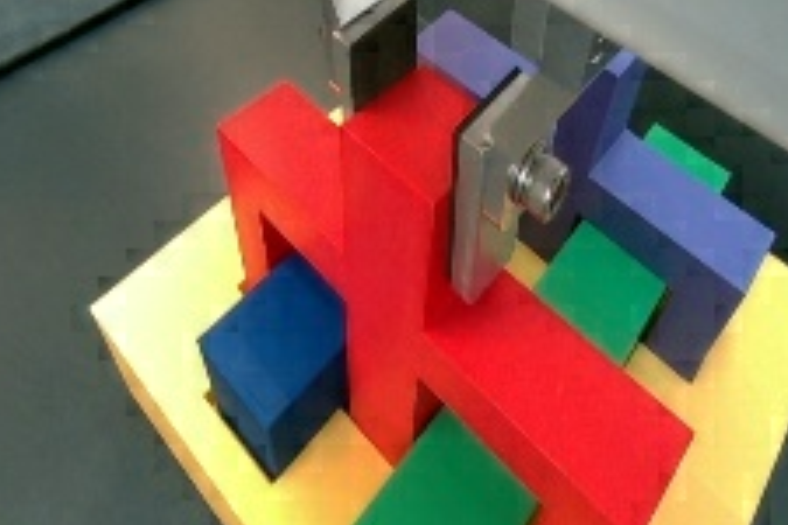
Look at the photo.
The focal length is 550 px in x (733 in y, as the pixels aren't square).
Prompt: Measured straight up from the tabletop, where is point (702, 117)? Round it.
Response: approx. 4 cm

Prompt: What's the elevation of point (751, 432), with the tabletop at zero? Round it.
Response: approx. 5 cm

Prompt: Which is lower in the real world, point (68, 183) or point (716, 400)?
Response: point (68, 183)

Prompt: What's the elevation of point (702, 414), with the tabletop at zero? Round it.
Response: approx. 5 cm

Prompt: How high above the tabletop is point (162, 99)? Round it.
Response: approx. 0 cm

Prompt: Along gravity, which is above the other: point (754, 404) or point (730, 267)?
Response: point (730, 267)

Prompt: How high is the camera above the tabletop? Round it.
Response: approx. 23 cm

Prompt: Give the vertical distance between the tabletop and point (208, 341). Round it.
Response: approx. 8 cm

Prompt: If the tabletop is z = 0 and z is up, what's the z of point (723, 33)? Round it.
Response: approx. 20 cm

